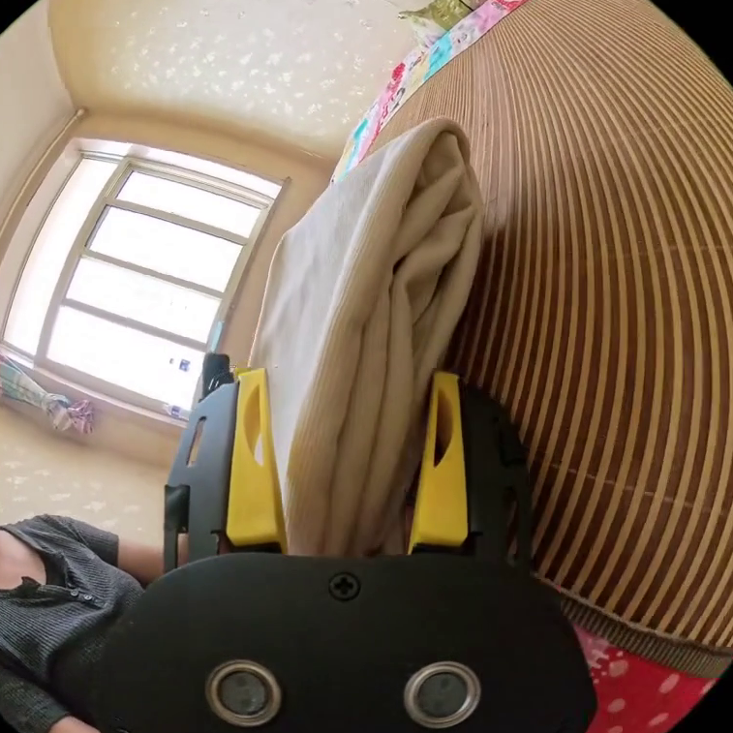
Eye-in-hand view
Prompt: Distance of pixel x=506, y=377 from the lens?
Response: 0.4 feet.

Prompt: From where this photo was taken, how far away is pixel x=252, y=318?
Response: 5.1 feet.

Prompt: From the camera's viewpoint, is pixel x=507, y=260 closer in than pixel x=166, y=320?
Response: Yes.

